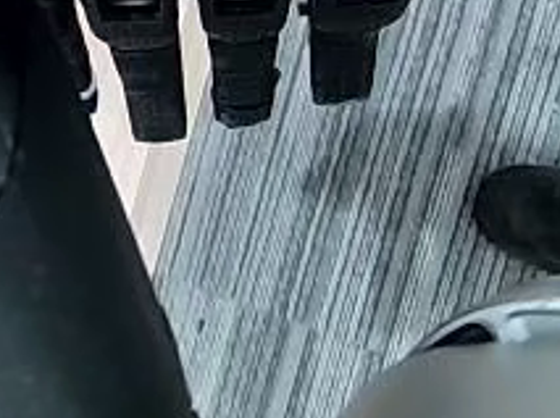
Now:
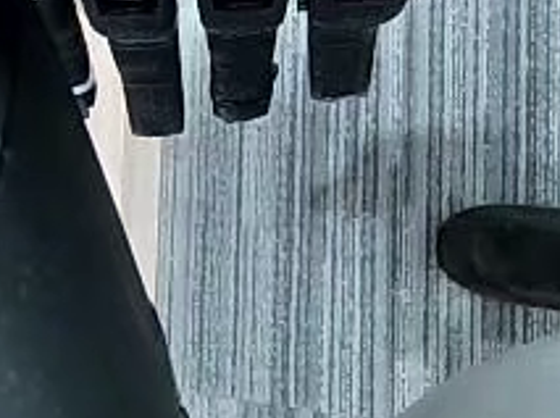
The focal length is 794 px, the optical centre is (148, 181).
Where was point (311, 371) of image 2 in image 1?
[316, 290]
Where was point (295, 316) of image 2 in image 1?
[313, 235]
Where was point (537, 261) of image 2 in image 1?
out of view
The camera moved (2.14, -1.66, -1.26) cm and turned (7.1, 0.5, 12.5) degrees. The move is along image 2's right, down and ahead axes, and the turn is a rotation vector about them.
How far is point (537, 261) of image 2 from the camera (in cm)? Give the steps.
Match in image 1: out of view, so can't triangulate
Depth by eye ≈ 51.1 cm
